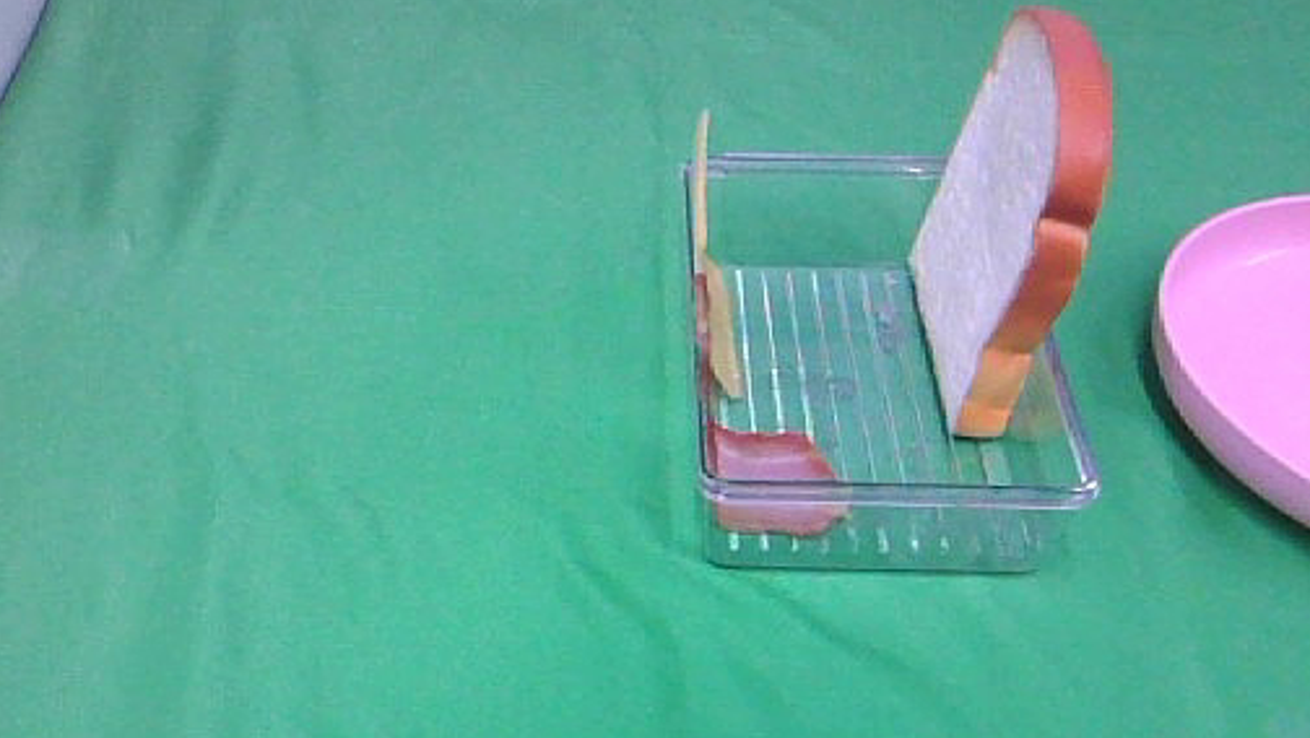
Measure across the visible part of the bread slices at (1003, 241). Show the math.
Actual span ~ 14.1 cm
Opposite edges: (941, 399), (1088, 30)
Apparent span = sqrt((1088 - 941)**2 + (399 - 30)**2) = 397 px
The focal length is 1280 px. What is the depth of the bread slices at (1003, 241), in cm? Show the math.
Distance = focal length * actual span / apparent span = 1280 * 14.1 / 397 = 45.5 cm
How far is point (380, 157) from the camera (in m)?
0.620
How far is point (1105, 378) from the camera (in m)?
0.533
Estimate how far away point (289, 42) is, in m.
0.683
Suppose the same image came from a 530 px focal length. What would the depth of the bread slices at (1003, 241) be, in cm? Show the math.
Distance = focal length * actual span / apparent span = 530 * 14.1 / 397 = 18.8 cm
